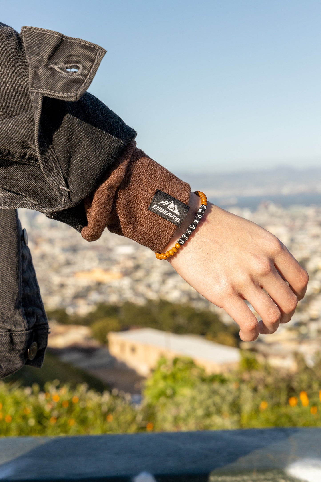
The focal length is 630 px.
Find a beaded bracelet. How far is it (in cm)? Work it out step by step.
Position in the image: (188, 230)
Endpoints: (166, 259), (207, 198)
Size in pixels = √((207 − 166)² + (259 − 198)²) = 73 px
True size ≈ 6.8 cm
Depth = focal length × true size ÷ size in pixels = 630 × 6.8 ÷ 73 = 58.7 cm
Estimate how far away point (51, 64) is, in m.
0.519
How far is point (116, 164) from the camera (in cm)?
55.8
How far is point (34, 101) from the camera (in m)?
0.517
